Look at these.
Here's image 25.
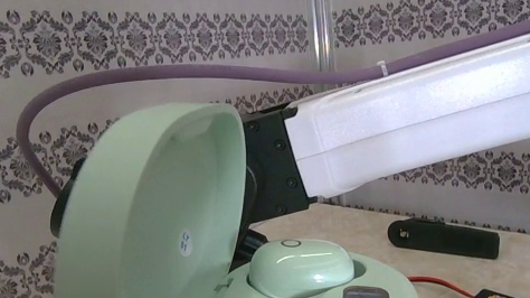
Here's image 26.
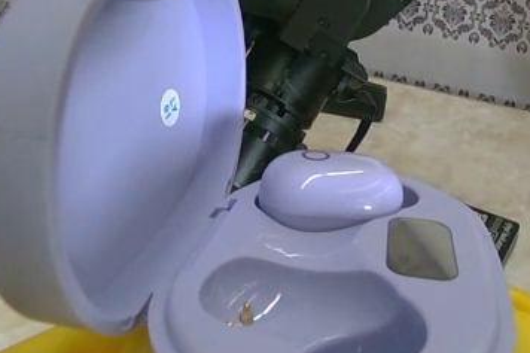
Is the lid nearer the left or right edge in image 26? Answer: Left.
